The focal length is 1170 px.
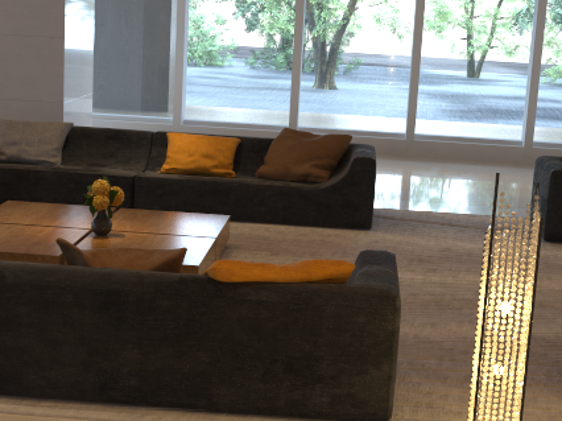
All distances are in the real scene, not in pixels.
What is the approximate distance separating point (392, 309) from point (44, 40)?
24.3ft

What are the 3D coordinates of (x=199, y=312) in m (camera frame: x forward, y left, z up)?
(4.86, 0.34, -0.42)

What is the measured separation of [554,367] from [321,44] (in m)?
8.47

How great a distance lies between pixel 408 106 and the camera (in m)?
13.7

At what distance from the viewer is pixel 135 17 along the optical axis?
45.7 ft

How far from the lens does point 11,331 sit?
4937 millimetres

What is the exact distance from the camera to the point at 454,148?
13.7 m

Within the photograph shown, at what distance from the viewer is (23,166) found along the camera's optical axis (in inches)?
366

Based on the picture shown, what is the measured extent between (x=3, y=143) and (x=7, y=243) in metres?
2.75

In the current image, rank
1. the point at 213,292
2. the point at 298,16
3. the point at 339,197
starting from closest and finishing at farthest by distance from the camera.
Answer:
the point at 213,292 < the point at 339,197 < the point at 298,16

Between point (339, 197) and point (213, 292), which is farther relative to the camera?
point (339, 197)

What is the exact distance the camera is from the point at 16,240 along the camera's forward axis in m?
7.09

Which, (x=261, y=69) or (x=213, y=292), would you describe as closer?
(x=213, y=292)

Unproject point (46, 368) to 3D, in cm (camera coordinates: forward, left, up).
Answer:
(495, 100, -67)

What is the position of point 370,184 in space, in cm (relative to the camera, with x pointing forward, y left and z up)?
(904, -69, 20)

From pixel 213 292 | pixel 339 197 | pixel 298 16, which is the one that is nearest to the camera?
pixel 213 292

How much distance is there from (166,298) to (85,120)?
7.84m

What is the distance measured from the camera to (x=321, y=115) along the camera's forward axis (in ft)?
45.9

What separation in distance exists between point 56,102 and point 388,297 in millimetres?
7290

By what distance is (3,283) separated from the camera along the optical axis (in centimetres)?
491

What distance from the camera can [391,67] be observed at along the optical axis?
45.4 feet

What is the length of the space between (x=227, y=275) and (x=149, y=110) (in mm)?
9501

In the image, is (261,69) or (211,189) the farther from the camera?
(261,69)
